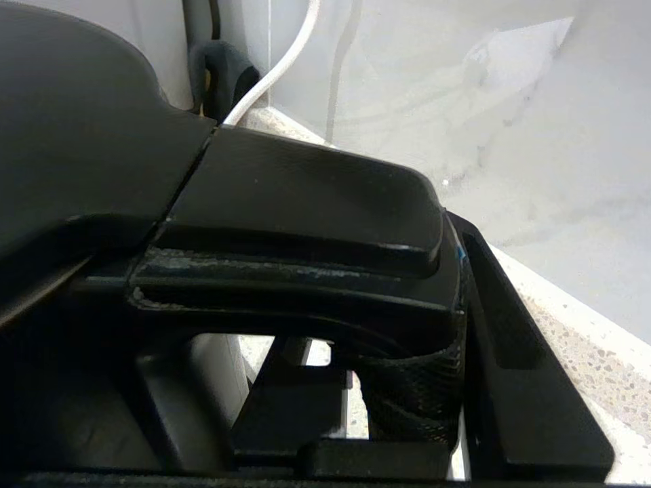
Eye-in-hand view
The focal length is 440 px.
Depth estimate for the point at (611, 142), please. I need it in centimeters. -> About 19.1 cm
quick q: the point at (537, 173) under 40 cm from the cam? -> Yes
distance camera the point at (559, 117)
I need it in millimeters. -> About 206 mm
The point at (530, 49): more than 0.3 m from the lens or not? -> No
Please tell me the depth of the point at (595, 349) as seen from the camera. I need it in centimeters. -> About 21.9 cm
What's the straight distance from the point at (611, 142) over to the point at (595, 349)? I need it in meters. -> About 0.107 m
